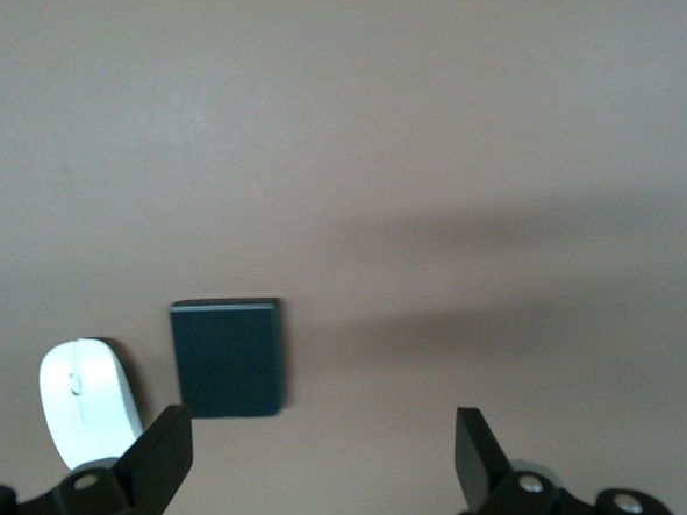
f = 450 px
### Checking: how far is the surface at <157, 493> from the surface at <145, 256>?
8.6 in

### what depth is the surface at <145, 256> at
12.4 in

### Determine whether the surface at <198, 97> is positioned farther from the camera than the surface at <157, 493>. Answer yes or no.
Yes

### Checking: how far is the surface at <625, 73> from my camera right now?
10.9 in

### Camera-to-surface at <173, 386> range?
13.1 in

